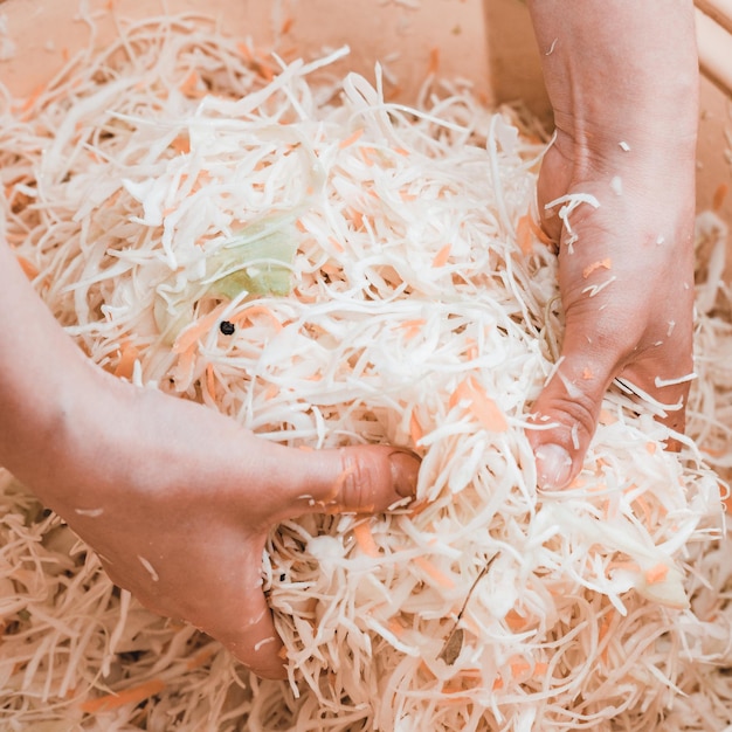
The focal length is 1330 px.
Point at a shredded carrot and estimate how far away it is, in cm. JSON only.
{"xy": [124, 697], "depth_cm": 47.4}
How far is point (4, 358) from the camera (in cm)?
35.5
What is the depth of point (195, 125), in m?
0.465
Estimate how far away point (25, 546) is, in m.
0.477
